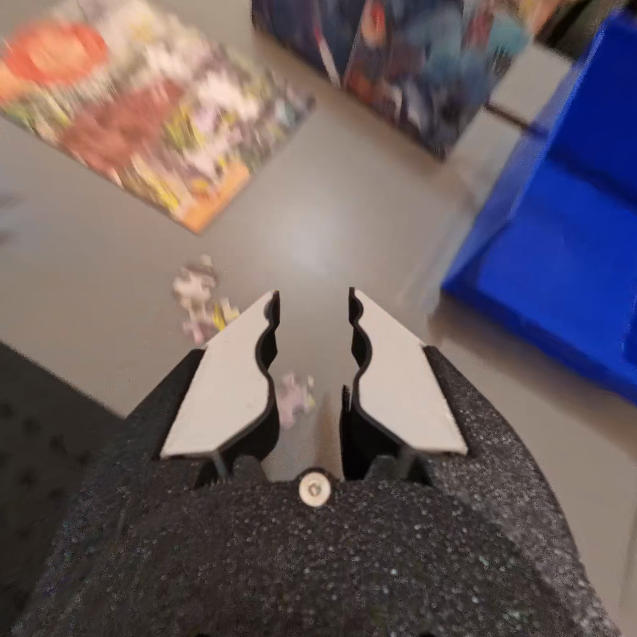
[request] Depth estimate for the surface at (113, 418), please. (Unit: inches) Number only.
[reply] 7.7
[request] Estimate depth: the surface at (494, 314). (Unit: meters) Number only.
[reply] 0.230
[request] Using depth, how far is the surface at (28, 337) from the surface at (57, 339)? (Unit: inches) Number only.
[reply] 0.8
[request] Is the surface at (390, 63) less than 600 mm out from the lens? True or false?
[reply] True.
